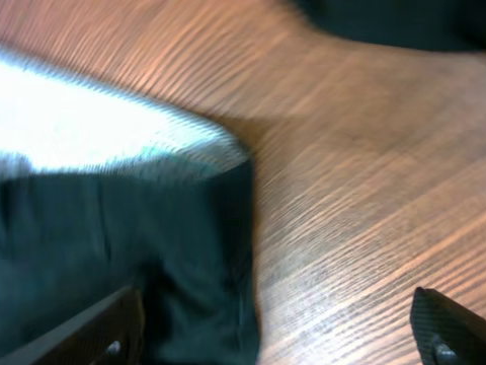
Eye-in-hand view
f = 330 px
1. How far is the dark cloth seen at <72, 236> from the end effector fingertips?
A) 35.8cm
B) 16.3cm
B) 16.3cm
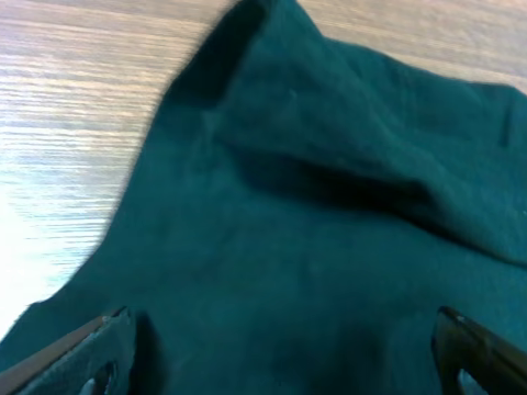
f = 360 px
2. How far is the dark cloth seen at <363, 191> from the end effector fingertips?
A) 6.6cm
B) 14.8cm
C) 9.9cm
C) 9.9cm
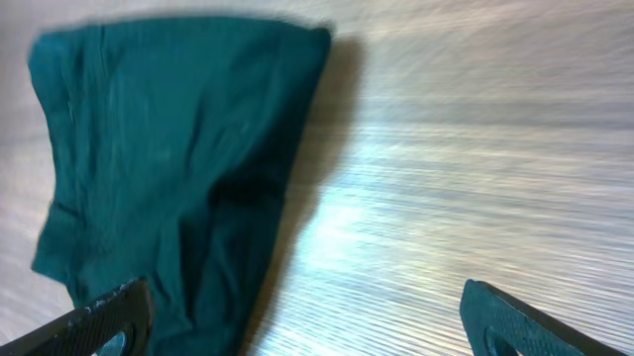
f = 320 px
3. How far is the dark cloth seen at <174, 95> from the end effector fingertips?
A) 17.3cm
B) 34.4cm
A) 17.3cm
